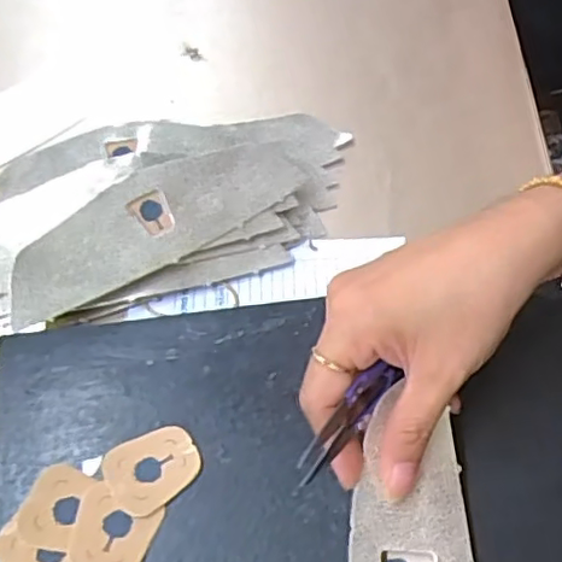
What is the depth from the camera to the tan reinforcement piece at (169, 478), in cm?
31.4
